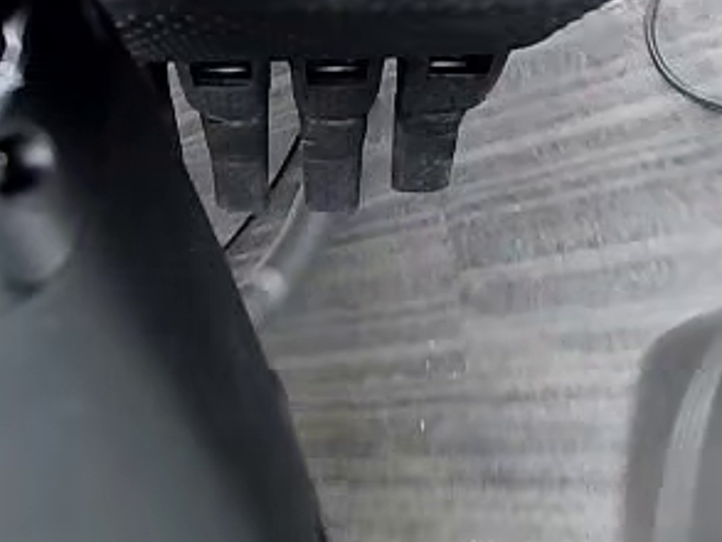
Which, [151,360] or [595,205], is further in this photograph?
[595,205]

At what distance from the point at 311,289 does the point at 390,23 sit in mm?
685

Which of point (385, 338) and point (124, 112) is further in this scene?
point (385, 338)

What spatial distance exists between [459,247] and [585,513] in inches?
9.50

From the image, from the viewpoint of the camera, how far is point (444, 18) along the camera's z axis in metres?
0.093

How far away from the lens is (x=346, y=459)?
28.64 inches

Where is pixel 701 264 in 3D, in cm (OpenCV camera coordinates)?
(24.9, -0.4, 58.4)

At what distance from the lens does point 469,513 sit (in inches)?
25.84

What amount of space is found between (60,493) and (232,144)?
0.105 m

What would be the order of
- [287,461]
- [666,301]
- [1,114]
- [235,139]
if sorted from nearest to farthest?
[1,114], [287,461], [235,139], [666,301]

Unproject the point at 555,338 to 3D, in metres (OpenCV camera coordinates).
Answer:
(0.157, 0.057, 0.636)

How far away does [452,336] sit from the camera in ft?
2.246

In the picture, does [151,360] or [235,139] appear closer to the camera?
[151,360]

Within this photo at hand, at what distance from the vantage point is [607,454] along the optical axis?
1.983 feet

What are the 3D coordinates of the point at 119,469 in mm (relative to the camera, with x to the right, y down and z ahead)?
(-19, 16, 58)

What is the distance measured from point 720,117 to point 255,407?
1.971 feet

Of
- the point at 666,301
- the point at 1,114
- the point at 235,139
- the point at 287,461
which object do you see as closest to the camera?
the point at 1,114

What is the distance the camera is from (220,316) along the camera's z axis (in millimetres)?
67

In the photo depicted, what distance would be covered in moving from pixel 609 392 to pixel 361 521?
261 millimetres

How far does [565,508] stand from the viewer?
616mm

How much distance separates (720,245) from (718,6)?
18.4cm

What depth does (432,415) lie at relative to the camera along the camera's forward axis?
2.251ft

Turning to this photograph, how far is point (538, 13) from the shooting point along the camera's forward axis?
90mm
